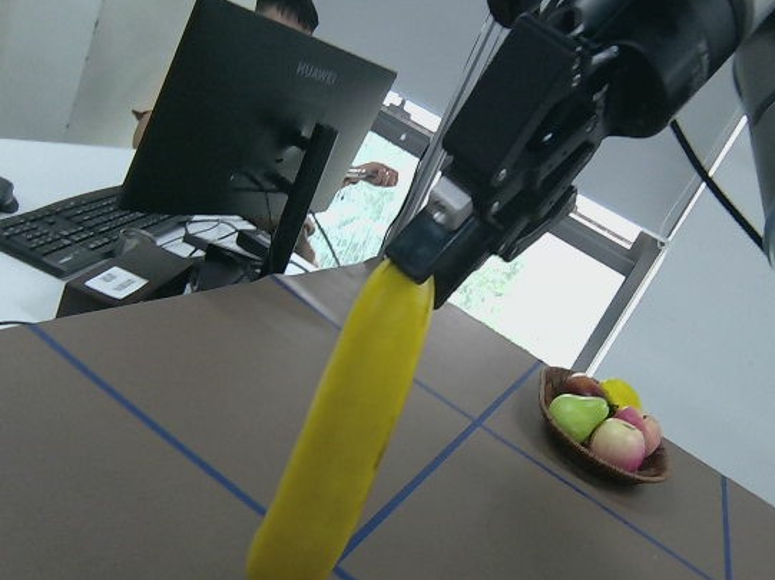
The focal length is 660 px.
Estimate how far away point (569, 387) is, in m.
1.037
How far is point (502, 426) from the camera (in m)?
0.891
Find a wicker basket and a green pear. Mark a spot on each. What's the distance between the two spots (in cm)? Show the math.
Wicker basket: pixel (653, 471), depth ~ 95.8 cm
Green pear: pixel (578, 414), depth ~ 95.0 cm
Difference in the image plane ~ 13.9 cm
Depth difference = 95.8 - 95.0 = 0.8 cm
Straight-line distance = sqrt(difference in the image plane**2 + depth difference**2) = sqrt(13.9**2 + 0.8**2) = 13.9 cm
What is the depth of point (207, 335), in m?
0.750
